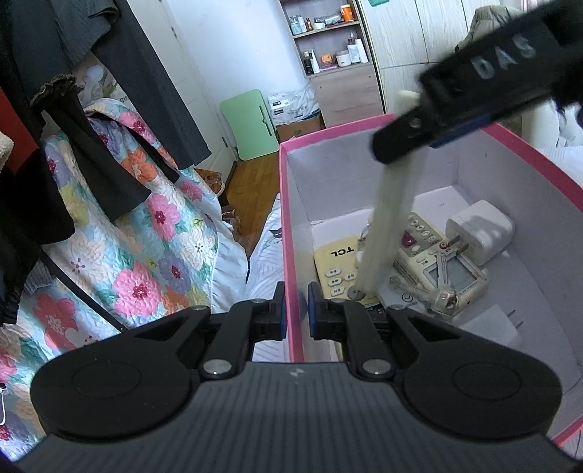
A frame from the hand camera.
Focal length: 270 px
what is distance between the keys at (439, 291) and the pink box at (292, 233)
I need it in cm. Looks like 11.9 cm.
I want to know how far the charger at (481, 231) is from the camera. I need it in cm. 20.1 cm from the camera.
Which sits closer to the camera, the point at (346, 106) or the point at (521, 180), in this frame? The point at (521, 180) is closest.
